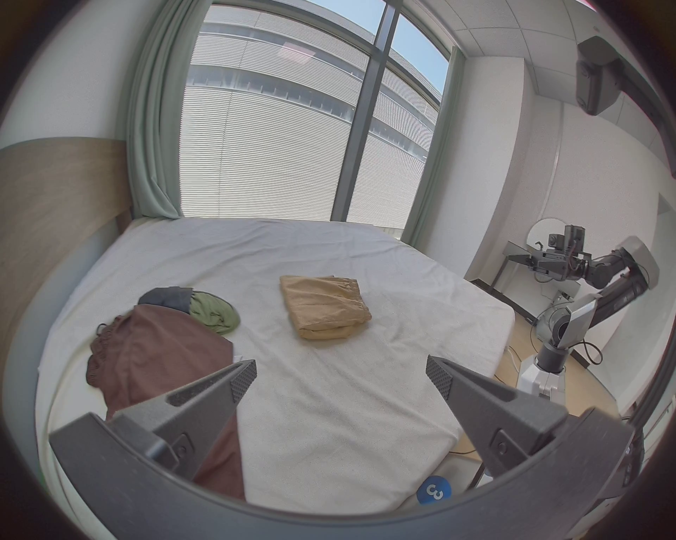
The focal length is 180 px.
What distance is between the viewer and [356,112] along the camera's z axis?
1285 millimetres

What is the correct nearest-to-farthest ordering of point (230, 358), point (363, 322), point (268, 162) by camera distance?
point (230, 358) < point (363, 322) < point (268, 162)

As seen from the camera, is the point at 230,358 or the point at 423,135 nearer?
the point at 230,358

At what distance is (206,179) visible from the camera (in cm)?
96.1

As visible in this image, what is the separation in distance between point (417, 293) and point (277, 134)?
1364mm

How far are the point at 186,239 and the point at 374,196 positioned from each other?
1.632 m

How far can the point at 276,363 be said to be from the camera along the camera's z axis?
1.155 ft

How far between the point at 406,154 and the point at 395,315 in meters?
1.825

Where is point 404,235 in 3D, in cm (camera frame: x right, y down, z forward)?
(82.2, -43.2, 216.3)

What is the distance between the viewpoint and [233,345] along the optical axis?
358mm

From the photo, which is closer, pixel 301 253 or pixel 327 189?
pixel 301 253

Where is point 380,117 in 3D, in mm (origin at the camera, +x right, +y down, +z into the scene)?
(389, -1407, 1342)

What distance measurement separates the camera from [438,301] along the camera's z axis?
28.66 inches

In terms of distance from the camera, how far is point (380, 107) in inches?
51.05

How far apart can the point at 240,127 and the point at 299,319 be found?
4.246ft

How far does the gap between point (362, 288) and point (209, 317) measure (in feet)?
1.689

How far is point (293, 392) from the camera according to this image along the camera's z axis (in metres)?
0.306

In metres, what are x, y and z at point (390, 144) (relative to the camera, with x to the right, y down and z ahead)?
(0.518, -1.233, 1.529)

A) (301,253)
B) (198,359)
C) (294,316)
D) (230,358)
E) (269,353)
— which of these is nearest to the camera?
(198,359)

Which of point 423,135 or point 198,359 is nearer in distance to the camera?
point 198,359

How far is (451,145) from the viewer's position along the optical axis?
1617 millimetres

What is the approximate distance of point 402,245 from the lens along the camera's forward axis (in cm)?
144.1

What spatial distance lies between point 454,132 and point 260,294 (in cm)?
250.0
